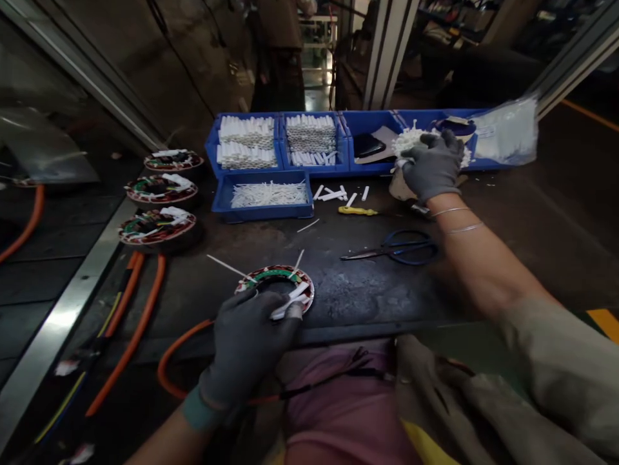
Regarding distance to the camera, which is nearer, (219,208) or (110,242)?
(219,208)

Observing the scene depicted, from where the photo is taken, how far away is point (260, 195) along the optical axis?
1.587ft

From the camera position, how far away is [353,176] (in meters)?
0.534

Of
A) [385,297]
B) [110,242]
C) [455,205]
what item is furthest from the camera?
[110,242]

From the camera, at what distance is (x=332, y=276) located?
1.247ft

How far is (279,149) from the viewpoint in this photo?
0.471 m

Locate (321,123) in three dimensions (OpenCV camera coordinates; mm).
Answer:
(34, -381, 529)

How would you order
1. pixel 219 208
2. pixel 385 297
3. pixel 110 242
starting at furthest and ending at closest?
pixel 110 242, pixel 219 208, pixel 385 297

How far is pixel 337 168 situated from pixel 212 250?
36.9cm

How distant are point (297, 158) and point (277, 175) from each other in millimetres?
137

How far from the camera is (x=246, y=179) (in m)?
0.493

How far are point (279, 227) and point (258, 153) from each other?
0.810 feet

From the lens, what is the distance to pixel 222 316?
0.274 meters

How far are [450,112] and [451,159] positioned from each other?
1.447ft

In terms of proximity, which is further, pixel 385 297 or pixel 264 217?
pixel 264 217

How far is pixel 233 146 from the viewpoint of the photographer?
49.1cm

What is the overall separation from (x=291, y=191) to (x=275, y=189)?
0.036m

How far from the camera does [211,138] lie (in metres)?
0.497

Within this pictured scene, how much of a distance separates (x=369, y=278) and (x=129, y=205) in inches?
23.41

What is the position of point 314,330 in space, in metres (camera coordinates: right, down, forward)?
(0.009, 0.205, 0.322)

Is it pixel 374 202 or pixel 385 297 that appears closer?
pixel 385 297

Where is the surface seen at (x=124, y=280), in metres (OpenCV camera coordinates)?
(-0.326, 0.113, 0.415)

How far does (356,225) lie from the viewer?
1.434ft
